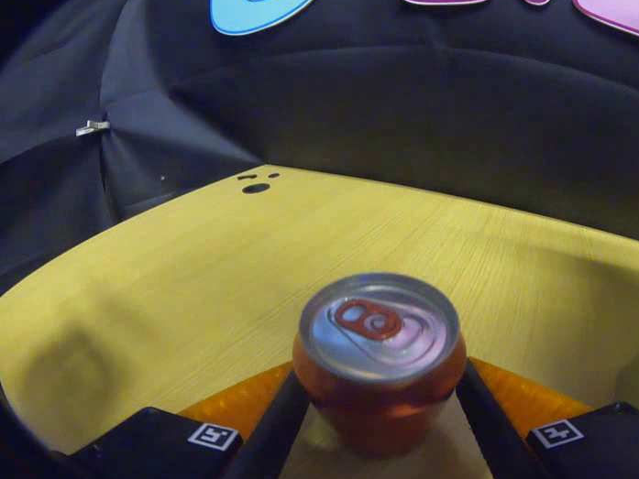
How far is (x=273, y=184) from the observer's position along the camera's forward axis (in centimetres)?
59.5

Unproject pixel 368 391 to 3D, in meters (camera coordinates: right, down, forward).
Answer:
(0.012, 0.051, 0.076)

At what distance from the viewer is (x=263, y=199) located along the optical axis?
0.525 m

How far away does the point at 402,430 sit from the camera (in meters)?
0.090

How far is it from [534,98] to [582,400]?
1.179 ft

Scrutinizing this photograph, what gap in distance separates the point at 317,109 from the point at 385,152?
14.8cm

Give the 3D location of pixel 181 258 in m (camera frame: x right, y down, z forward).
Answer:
(-0.186, 0.028, 0.366)

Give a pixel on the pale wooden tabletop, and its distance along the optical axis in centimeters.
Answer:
(180, 268), 34.3 centimeters

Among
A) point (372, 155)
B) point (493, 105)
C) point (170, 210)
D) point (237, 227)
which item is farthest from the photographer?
point (170, 210)

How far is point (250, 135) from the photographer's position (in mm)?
639

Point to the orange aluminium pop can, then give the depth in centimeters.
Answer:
(379, 374), 7.6 centimeters

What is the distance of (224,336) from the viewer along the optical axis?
234mm

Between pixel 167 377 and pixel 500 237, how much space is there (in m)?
0.402

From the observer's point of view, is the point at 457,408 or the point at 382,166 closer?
the point at 457,408

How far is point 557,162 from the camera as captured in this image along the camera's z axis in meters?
0.281

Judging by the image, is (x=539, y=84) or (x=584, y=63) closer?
(x=584, y=63)

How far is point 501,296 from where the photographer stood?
23.2 cm

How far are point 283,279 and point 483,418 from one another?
0.799 feet

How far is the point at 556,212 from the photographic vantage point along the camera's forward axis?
33.4 cm
